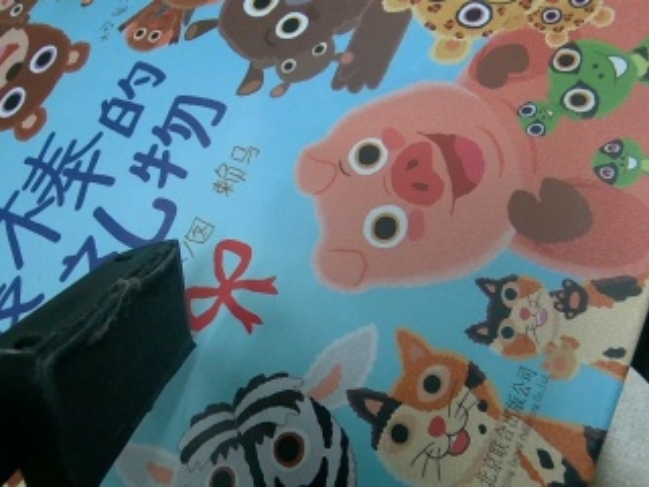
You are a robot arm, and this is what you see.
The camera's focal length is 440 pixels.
The point at (112,205): how much farther than the cover at (408,203)? Tell me briefly.
By about 1.2in.

Give the depth of the point at (465,453) relative to the camera. Tell me briefly.
It's 2.7in away.

Is it the point at (627,86) or the point at (307,39) that's closer to the camera? Tell me briefly.
the point at (627,86)

From this vantage point, how far off is the point at (591,337)? Tell me briefly.
About 2.7in.

So how far away from us is the point at (637,315) in this picture? Tell me briefly.
The depth is 2.7in.

Less than 6in from the camera: is that where the point at (418,47) is? True or false?
true

